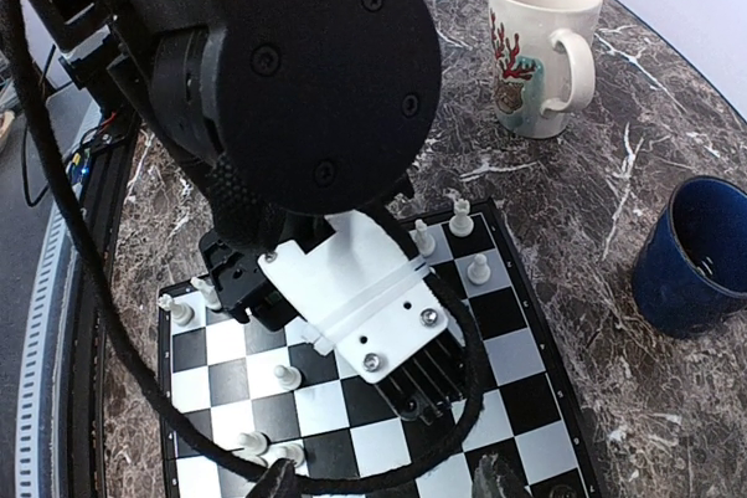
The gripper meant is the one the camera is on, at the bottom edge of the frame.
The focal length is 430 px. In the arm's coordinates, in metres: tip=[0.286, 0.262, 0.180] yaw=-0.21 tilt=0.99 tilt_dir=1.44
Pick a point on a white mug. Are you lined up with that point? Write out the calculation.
White mug: at (536, 49)
Going straight down, the gripper lands at: (417, 486)
Error right in the picture ≈ 0.106 m
Error up in the picture ≈ 0.277 m
Picture right, in the arm's axes = (cos(yaw), sin(yaw)) = (cos(-0.21), sin(-0.21)) = (0.978, -0.208)
Picture up, in the arm's axes = (-sin(yaw), cos(yaw)) = (0.208, 0.978)
Move = error right × picture right + error up × picture up = 0.106 × (0.978, -0.208) + 0.277 × (0.208, 0.978) = (0.161, 0.249) m
Goal = tip + move = (0.286, 0.262) + (0.161, 0.249) = (0.447, 0.511) m
Distance to move = √(0.161² + 0.249²) = 0.297 m
Lined up (within 0.02 m)? 0.297 ≥ 0.02, so no
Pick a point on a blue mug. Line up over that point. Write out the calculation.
Blue mug: at (714, 257)
Going straight down, the gripper lands at: (417, 486)
Error right in the picture ≈ 0.228 m
Error up in the picture ≈ 0.129 m
Picture right, in the arm's axes = (cos(yaw), sin(yaw)) = (cos(-0.21), sin(-0.21)) = (0.978, -0.208)
Picture up, in the arm's axes = (-sin(yaw), cos(yaw)) = (0.208, 0.978)
Move = error right × picture right + error up × picture up = 0.228 × (0.978, -0.208) + 0.129 × (0.208, 0.978) = (0.250, 0.079) m
Goal = tip + move = (0.286, 0.262) + (0.250, 0.079) = (0.536, 0.341) m
Distance to move = √(0.250² + 0.079²) = 0.262 m
Lined up before moving (within 0.02 m)? 0.262 ≥ 0.02, so no
